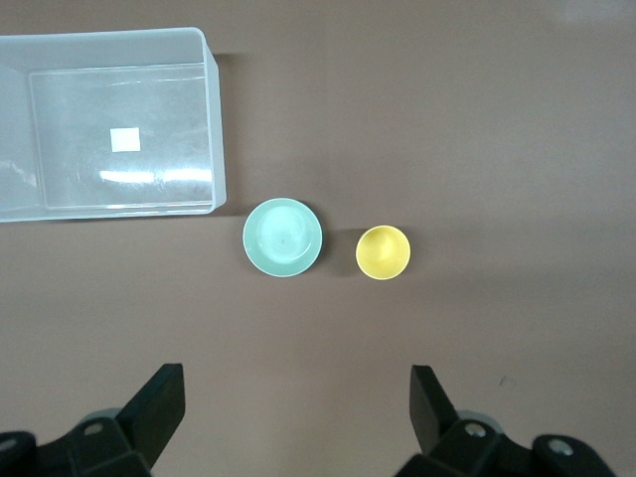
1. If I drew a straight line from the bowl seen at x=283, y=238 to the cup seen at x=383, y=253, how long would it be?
Around 6.3 inches, point to point.
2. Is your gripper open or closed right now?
My gripper is open.
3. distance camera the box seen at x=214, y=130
That's 21.8 inches.
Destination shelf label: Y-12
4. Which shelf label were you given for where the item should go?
The item should go to the shelf labelled Y-12.
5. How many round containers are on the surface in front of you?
Two
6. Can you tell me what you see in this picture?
A clear plastic box, a teal bowl and a smaller yellow cup sit on a plain brownish surface, with black gripper fingers at the bottom edge.
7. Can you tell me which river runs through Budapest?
The Danube runs through Budapest.
